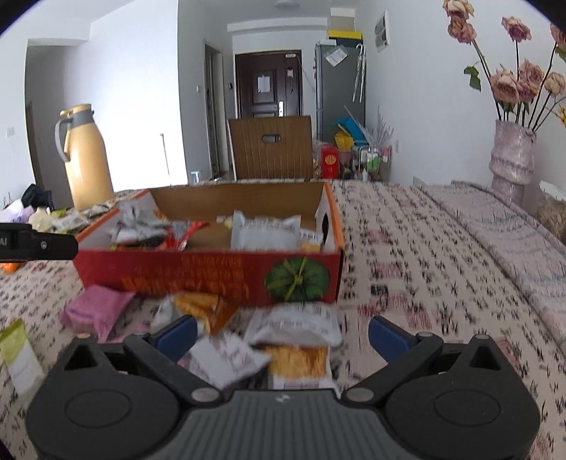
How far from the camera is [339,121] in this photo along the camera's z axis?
104.38 inches

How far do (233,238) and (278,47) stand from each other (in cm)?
482.2

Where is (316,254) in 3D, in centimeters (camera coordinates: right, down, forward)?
(2.7, -0.1, 21.8)

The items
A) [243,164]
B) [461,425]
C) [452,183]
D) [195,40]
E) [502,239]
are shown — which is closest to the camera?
[461,425]

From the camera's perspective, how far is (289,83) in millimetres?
3901

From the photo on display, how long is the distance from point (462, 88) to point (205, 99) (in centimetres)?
312.1

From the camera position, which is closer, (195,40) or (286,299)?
(286,299)

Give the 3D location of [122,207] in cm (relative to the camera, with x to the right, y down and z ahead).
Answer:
(-20.2, -6.0, 28.1)

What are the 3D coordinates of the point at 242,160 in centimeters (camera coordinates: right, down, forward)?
(-18.9, -43.3, 114.0)

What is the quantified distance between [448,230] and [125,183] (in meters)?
3.334

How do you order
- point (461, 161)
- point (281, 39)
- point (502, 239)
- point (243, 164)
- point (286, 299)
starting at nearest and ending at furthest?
point (286, 299) → point (502, 239) → point (461, 161) → point (243, 164) → point (281, 39)

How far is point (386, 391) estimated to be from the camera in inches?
2.23

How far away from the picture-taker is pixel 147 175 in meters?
2.673

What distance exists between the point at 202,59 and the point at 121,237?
352.5 cm

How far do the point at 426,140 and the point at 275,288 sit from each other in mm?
1405

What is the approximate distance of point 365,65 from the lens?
2.259m

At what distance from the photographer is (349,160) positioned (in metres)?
2.237

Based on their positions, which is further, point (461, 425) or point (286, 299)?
point (286, 299)

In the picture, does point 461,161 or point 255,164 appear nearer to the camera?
point 461,161

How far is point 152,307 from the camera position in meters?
0.263

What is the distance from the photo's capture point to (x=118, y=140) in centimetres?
244.5

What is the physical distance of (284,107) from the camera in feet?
13.591

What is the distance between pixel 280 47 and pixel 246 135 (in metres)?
3.853
